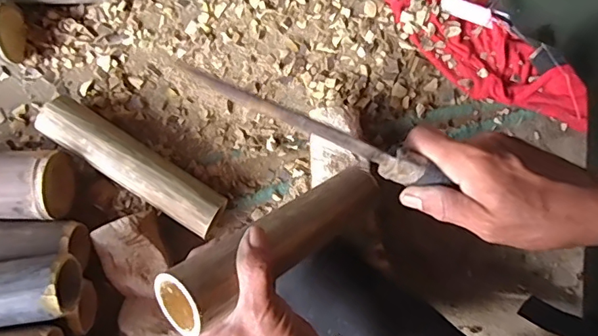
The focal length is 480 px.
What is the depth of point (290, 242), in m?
0.41
